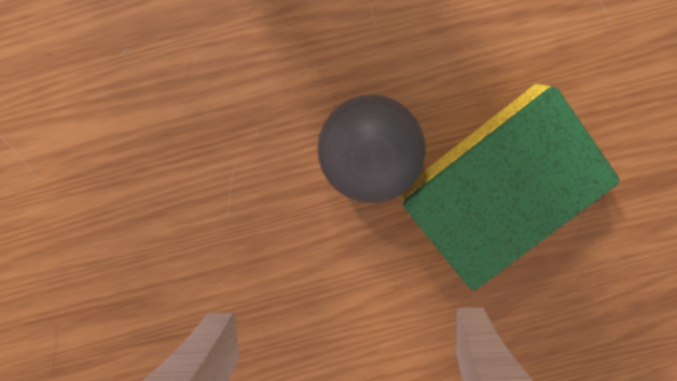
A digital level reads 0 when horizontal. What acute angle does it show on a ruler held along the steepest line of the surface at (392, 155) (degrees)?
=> 21 deg.
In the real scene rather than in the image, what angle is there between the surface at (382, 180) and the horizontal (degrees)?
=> 26 deg.
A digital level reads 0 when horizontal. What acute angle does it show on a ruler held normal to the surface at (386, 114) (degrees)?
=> 41 deg.
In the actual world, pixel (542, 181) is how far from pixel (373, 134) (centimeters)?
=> 9.8 centimetres.
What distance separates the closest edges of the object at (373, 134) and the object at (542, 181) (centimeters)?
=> 0.4 centimetres.
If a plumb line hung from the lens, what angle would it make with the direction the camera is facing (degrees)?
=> 13 deg.
